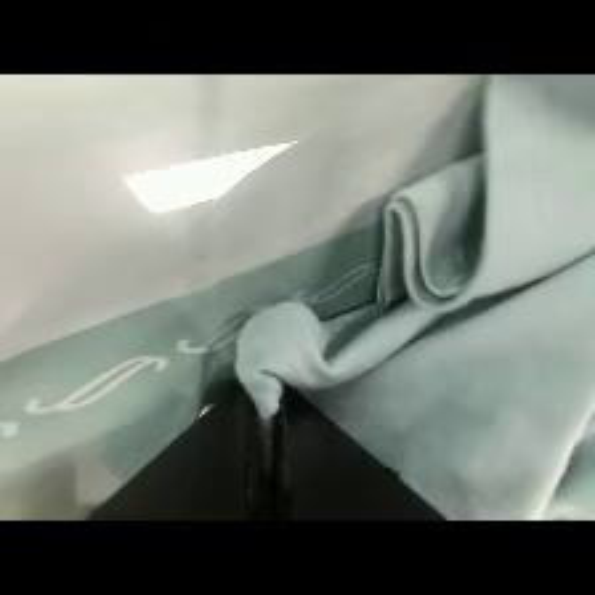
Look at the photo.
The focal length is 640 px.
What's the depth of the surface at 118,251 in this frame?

About 11.8 cm from the camera.

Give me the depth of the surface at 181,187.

11.7 cm or so.

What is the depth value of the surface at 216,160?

Roughly 11.8 cm from the viewpoint.

